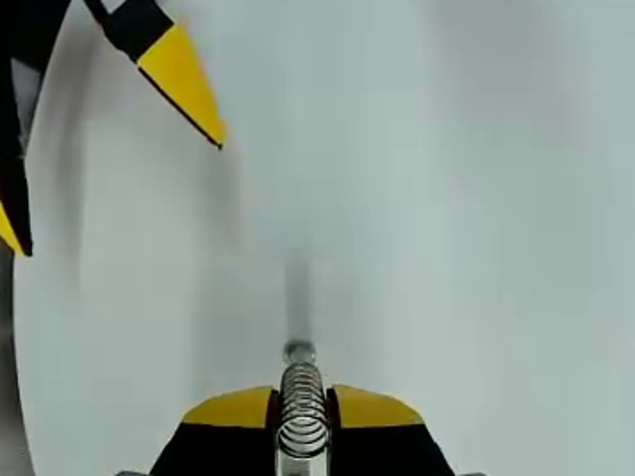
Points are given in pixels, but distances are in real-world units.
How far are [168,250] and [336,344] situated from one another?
10.5 cm

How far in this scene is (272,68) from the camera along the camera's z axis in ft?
0.71

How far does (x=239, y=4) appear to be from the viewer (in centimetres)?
22.4

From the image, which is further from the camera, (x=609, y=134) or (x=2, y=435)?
(x=609, y=134)

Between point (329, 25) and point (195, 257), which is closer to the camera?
point (195, 257)

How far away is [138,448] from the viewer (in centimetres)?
17.9

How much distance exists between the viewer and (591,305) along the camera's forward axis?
0.21 m

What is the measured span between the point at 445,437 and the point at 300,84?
228mm

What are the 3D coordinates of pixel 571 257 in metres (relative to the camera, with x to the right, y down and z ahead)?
(0.171, 0.014, 0.213)

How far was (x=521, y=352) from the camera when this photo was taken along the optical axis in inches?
7.93

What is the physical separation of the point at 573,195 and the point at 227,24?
26.5 centimetres

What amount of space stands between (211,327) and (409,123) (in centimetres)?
16.4

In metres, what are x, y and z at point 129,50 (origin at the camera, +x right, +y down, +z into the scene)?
(-0.067, -0.068, 0.112)

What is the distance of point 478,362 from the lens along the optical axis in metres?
0.20

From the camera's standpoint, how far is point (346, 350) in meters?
0.20

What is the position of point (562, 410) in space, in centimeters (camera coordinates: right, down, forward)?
(16.8, 11.7, 19.7)

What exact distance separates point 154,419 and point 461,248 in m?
0.20

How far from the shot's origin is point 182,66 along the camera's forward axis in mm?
121

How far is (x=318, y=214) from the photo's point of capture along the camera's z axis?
0.20 m

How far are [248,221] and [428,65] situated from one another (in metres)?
0.16

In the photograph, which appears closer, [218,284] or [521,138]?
[218,284]
